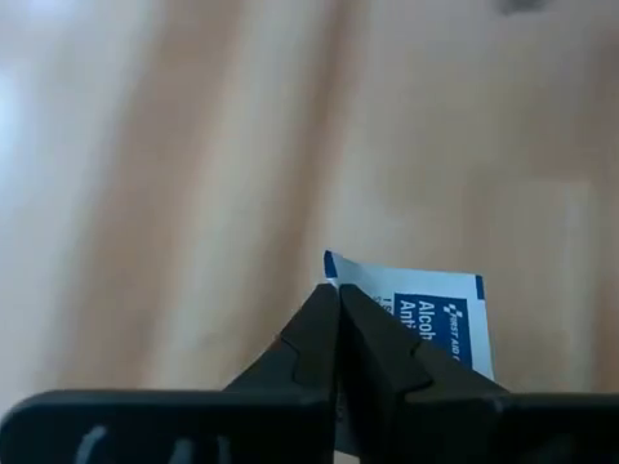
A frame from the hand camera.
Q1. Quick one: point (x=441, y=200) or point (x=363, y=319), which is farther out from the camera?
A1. Point (x=441, y=200)

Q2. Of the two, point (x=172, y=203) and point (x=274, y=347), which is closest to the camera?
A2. Point (x=274, y=347)

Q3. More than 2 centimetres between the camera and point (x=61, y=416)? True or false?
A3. True

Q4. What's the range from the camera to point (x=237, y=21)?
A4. 17.4 centimetres

